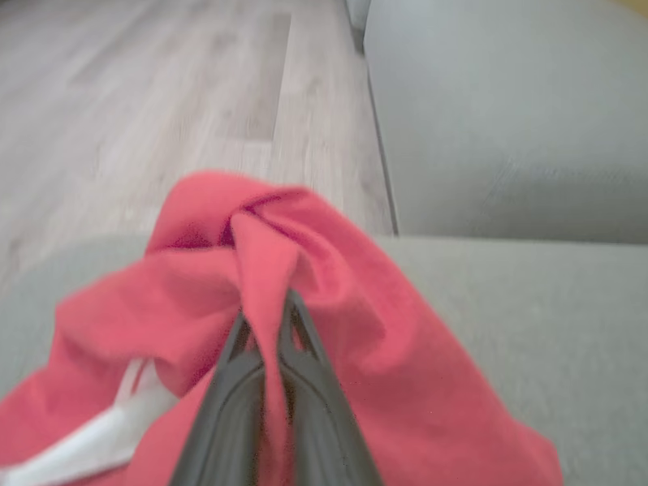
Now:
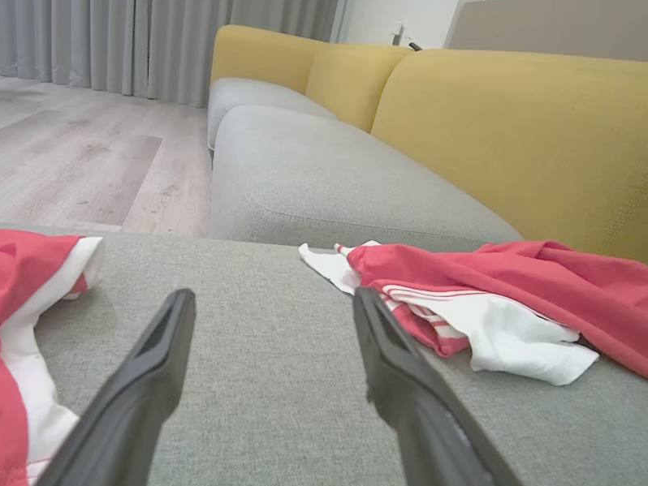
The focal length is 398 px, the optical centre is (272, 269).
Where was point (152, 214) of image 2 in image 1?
[301, 123]
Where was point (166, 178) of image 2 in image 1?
[306, 71]
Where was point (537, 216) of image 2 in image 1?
out of view
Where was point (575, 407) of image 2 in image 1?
out of view
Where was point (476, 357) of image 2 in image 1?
out of view
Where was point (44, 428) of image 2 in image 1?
out of view
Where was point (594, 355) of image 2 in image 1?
out of view
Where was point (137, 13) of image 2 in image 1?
out of view
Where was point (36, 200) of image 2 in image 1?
[181, 116]
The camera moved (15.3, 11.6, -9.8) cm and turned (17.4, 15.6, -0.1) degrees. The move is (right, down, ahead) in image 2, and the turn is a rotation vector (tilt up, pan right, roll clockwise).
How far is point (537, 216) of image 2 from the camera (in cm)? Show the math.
Match in image 1: out of view, so can't triangulate
Depth ≈ 77.3 cm
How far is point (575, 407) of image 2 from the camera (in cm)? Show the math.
Match in image 1: out of view, so can't triangulate
Depth ≈ 24.6 cm
